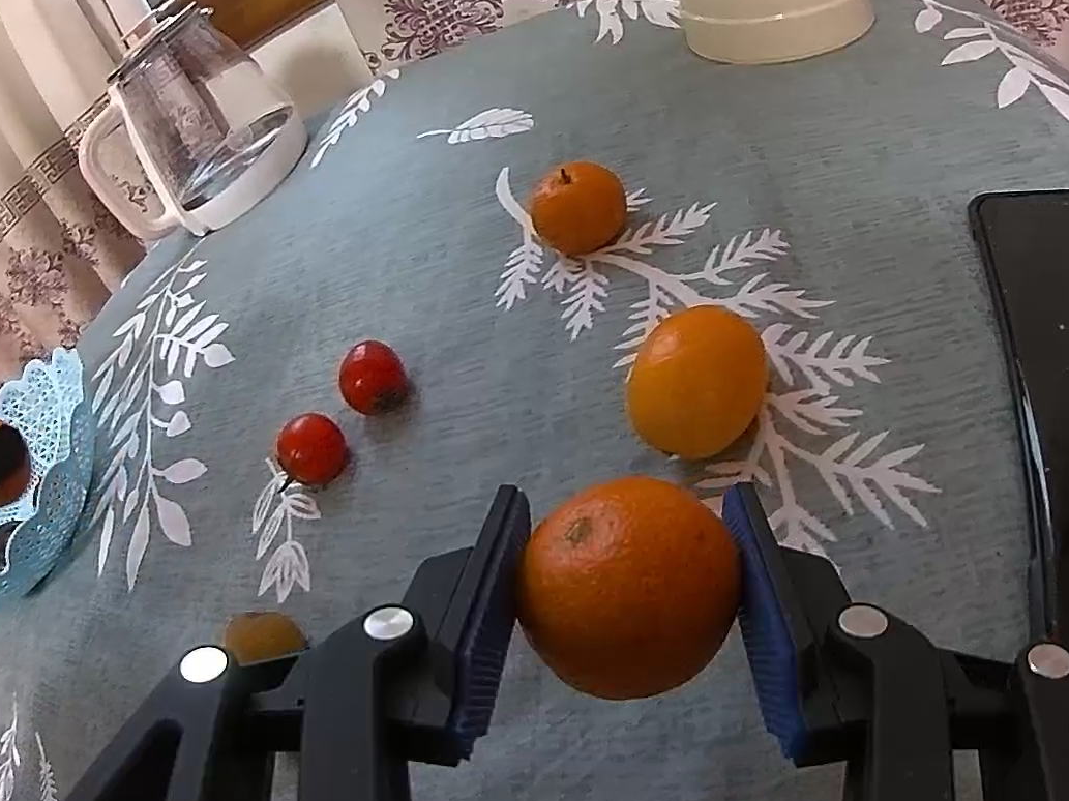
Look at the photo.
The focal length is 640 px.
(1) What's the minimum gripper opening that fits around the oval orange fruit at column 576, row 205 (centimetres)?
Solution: Best guess: 4.0 centimeters.
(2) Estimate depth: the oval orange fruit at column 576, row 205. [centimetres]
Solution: It's about 25.0 centimeters away.
